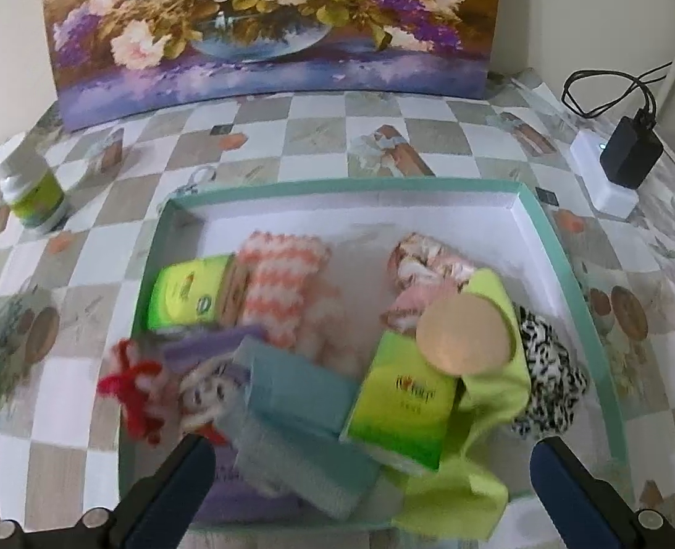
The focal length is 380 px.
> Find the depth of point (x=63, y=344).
approximately 24 centimeters
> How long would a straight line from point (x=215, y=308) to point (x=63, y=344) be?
approximately 16 centimeters
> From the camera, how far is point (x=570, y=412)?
approximately 19 centimeters
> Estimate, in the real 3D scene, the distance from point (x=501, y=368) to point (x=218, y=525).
approximately 18 centimeters
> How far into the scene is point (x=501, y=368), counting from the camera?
approximately 18 centimeters
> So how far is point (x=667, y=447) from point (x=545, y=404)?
approximately 14 centimeters
